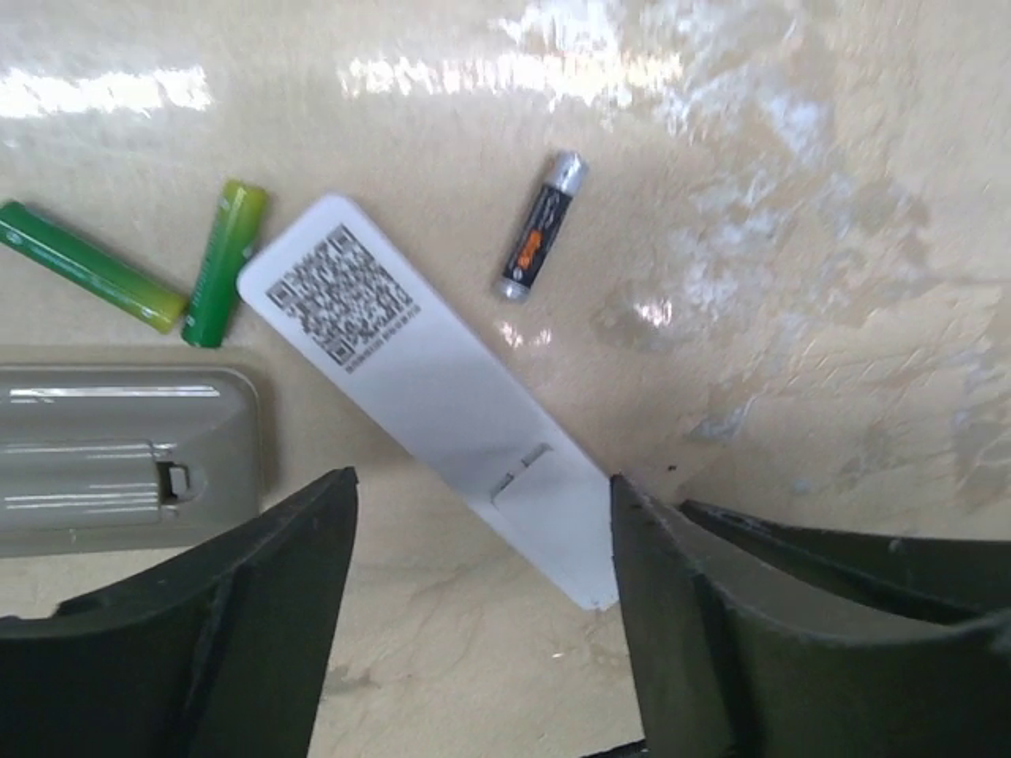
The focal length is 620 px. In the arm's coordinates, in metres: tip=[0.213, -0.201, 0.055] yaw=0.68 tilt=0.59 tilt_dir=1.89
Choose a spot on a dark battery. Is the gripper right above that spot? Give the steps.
Dark battery: pixel (571, 169)
Going straight down, the gripper lands at: (464, 445)
Offset right in the image ≈ 0.031 m
Offset up in the image ≈ 0.074 m
Image right, in the arm's axes = (cos(yaw), sin(yaw)) = (cos(0.68), sin(0.68)) = (0.778, 0.629)
Image up, in the arm's axes = (-sin(yaw), cos(yaw)) = (-0.629, 0.778)
Move = offset right × image right + offset up × image up = 0.031 × (0.778, 0.629) + 0.074 × (-0.629, 0.778) = (-0.022, 0.077) m
New position = tip + move = (0.213, -0.201) + (-0.022, 0.077) = (0.191, -0.124) m
Distance to move = √((-0.022)² + 0.077²) = 0.080 m
Lined up (within 0.02 m)? 0.080 ≥ 0.02, so no
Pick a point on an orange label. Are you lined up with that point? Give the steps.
Orange label: pixel (531, 245)
Going straight down, the gripper lands at: (464, 445)
Offset right in the image ≈ 0.021 m
Offset up in the image ≈ 0.053 m
Image right, in the arm's axes = (cos(yaw), sin(yaw)) = (cos(0.68), sin(0.68)) = (0.778, 0.629)
Image up, in the arm's axes = (-sin(yaw), cos(yaw)) = (-0.629, 0.778)
Move = offset right × image right + offset up × image up = 0.021 × (0.778, 0.629) + 0.053 × (-0.629, 0.778) = (-0.017, 0.054) m
New position = tip + move = (0.213, -0.201) + (-0.017, 0.054) = (0.196, -0.147) m
Distance to move = √((-0.017)² + 0.054²) = 0.057 m
Lined up (within 0.02 m)? 0.057 ≥ 0.02, so no
